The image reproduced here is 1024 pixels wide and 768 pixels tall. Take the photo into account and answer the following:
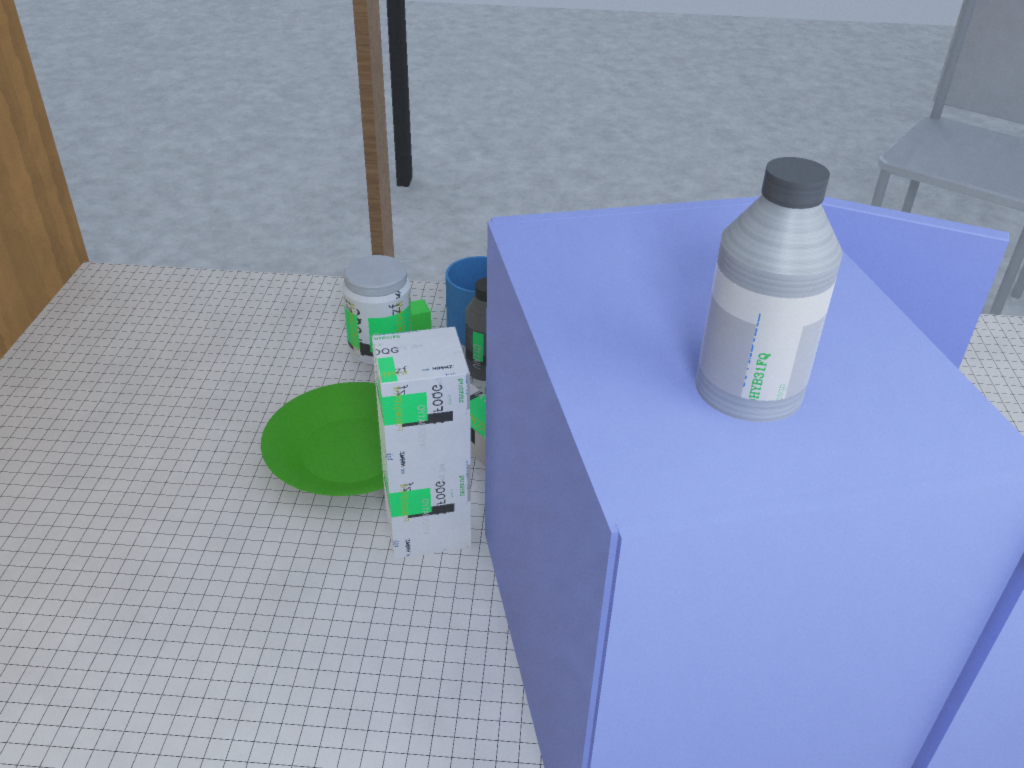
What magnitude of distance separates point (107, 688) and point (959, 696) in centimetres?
62.2

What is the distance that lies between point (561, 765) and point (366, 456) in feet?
1.371

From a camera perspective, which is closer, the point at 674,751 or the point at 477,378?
the point at 674,751

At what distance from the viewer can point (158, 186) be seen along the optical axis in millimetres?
3288

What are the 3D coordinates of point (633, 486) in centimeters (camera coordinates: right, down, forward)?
(6.1, 5.1, 46.8)

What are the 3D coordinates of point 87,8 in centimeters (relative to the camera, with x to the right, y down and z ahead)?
(-220.9, -195.4, 488.6)

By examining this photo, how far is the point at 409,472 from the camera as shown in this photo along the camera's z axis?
31.35 inches

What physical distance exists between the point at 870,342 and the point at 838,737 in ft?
0.832

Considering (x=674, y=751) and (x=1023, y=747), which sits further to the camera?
(x=1023, y=747)

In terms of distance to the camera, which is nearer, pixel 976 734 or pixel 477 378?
pixel 976 734

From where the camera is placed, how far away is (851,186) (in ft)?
11.220

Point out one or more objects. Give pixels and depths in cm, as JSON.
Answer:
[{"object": "bottle", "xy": [770, 296], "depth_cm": 46.2}, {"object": "box", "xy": [424, 439], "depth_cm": 77.8}]

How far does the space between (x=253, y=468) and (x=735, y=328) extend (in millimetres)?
609

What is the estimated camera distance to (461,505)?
0.834 m

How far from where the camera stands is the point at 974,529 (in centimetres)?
49.3

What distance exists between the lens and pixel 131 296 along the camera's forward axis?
1.194 meters

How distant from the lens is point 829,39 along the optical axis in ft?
15.649

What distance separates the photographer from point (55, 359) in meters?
1.084
